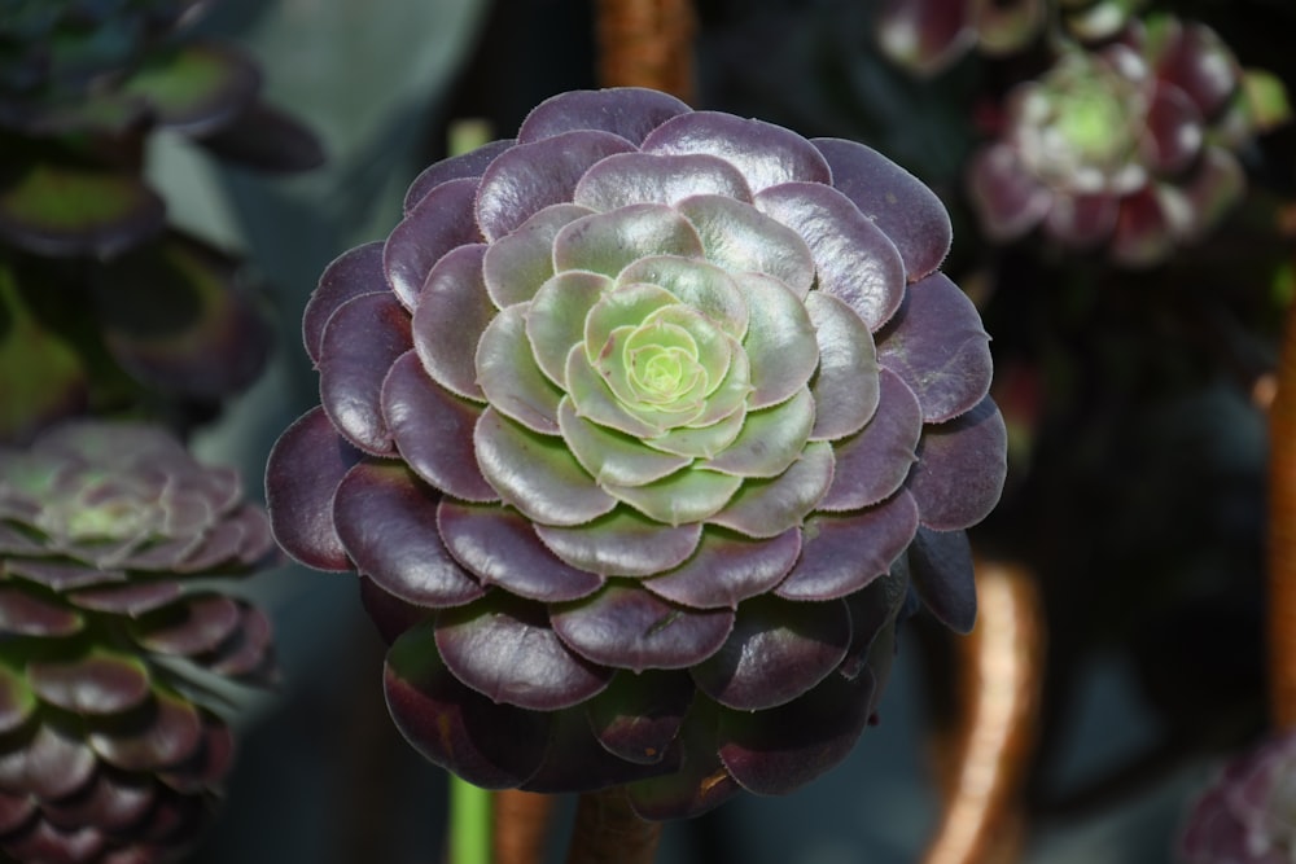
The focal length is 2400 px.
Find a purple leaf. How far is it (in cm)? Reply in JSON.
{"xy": [639, 630], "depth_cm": 44.5}
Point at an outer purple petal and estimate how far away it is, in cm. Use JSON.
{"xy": [743, 147], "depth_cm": 48.9}
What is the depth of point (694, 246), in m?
0.475
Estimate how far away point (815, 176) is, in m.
0.489
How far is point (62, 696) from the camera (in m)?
0.574
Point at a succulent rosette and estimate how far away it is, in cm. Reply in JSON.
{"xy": [646, 446], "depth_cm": 46.4}
